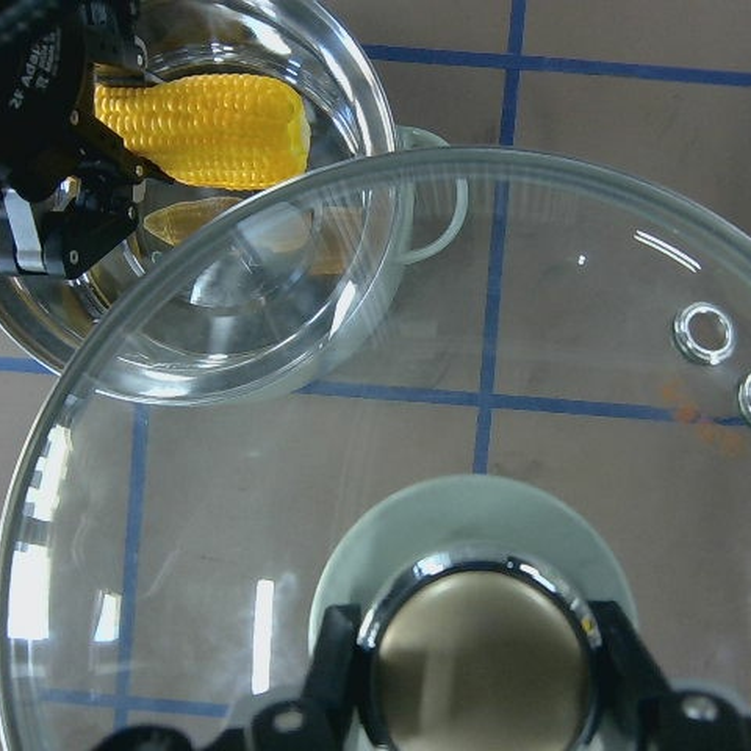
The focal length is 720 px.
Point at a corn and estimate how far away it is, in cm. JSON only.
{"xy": [230, 132], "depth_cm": 35.9}
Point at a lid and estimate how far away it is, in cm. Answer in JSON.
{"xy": [595, 402], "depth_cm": 50.0}
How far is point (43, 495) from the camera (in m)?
0.20
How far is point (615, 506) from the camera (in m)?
0.50
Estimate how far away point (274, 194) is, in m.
0.20
